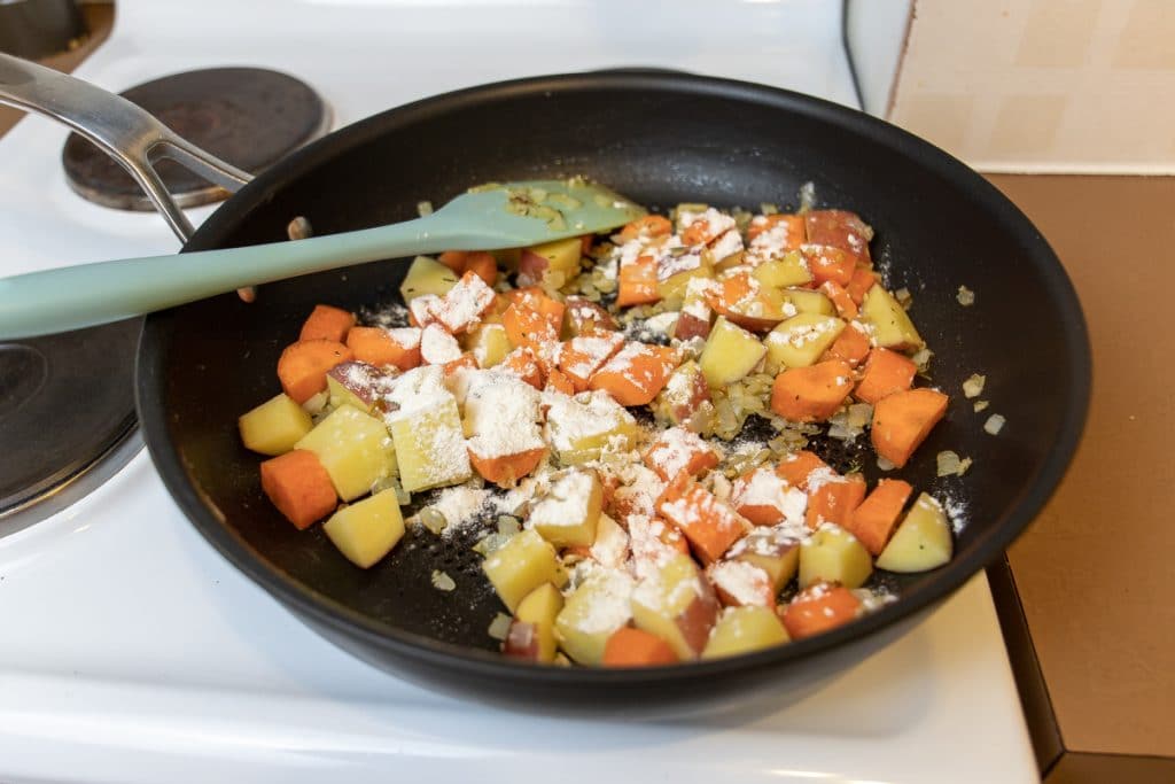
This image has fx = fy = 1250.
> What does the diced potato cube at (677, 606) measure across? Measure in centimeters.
Looks like 2.6 cm.
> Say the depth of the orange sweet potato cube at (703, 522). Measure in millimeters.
Around 362 mm.
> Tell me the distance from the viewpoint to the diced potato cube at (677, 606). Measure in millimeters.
Depth: 332 mm.
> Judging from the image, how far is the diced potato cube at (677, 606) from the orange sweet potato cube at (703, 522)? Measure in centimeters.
That's roughly 3.7 cm.
